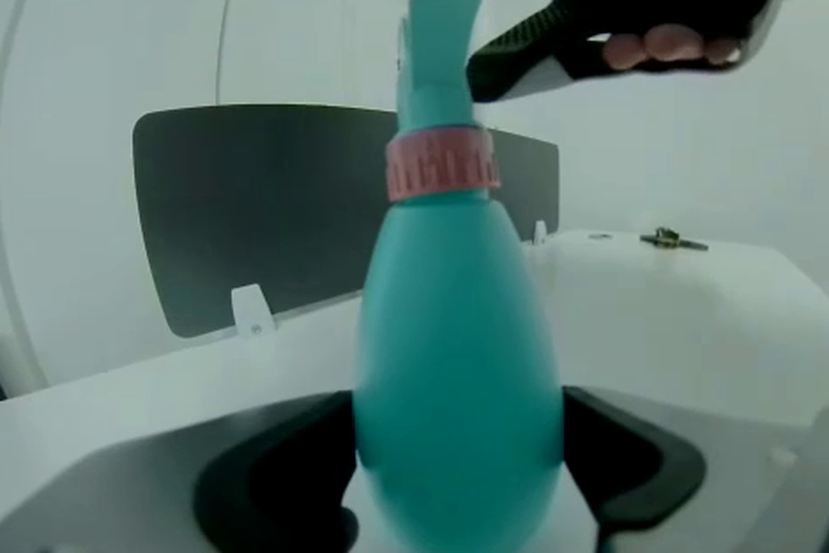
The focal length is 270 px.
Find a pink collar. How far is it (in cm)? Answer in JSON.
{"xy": [441, 163], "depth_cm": 7.0}
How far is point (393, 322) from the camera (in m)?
0.071
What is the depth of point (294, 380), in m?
0.184
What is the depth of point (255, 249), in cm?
24.8
